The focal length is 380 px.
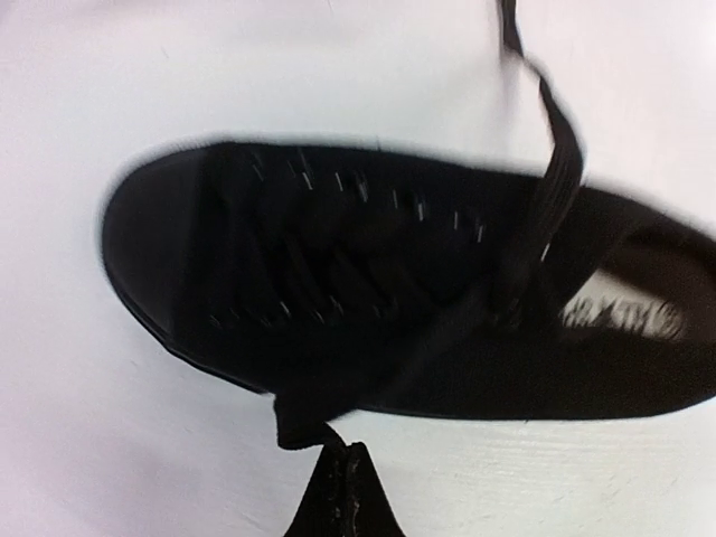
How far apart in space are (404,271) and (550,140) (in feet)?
0.326

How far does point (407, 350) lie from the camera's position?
0.303 feet

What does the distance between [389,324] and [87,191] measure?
0.607 ft

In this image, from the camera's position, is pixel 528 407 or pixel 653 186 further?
pixel 653 186

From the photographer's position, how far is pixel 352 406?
108 mm

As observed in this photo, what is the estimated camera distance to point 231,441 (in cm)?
14.5

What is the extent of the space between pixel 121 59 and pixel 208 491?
250mm

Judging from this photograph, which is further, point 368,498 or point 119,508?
point 119,508

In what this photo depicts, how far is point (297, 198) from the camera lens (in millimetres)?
102

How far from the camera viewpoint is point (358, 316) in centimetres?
10.1

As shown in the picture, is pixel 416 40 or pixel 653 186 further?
pixel 416 40

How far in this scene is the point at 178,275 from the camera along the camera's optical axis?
115 millimetres

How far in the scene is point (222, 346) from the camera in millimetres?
114

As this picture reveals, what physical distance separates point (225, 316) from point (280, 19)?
154 millimetres

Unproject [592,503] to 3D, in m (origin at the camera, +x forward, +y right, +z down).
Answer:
(0.114, 0.102, 0.101)

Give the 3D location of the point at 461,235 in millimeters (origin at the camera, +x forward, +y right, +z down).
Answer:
(88, 27, -6)

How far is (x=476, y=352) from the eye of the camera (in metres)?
0.085
